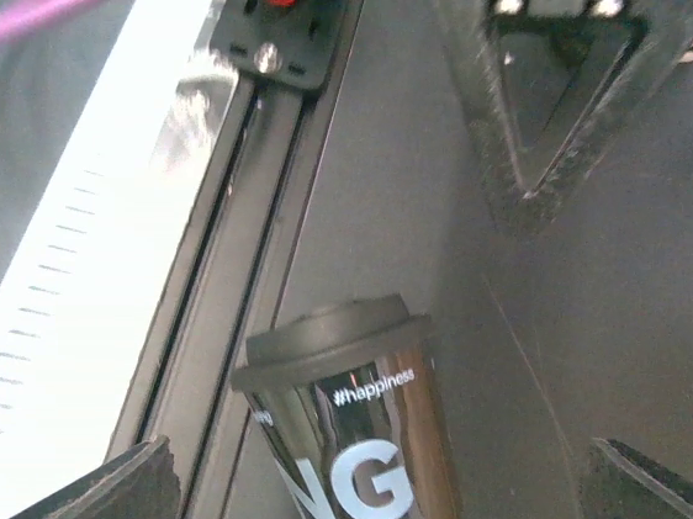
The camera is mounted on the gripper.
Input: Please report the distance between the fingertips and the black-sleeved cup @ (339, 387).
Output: Distance is 7.1 cm.
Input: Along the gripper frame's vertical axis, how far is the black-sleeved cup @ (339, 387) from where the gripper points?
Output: Go 2.9 cm down.
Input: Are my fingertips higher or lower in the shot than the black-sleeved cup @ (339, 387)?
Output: In the shot, the fingertips appear lower than the black-sleeved cup @ (339, 387).
